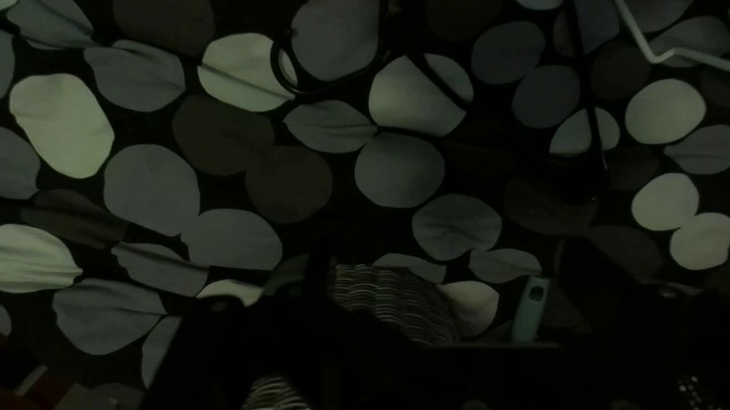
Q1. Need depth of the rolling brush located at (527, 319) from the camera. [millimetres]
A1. 438

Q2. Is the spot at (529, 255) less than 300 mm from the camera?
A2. No.

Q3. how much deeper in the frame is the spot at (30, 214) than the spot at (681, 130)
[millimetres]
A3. 81

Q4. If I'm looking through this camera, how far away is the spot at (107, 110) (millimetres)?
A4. 374

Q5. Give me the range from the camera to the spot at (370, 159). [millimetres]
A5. 386

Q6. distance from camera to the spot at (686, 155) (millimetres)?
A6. 352

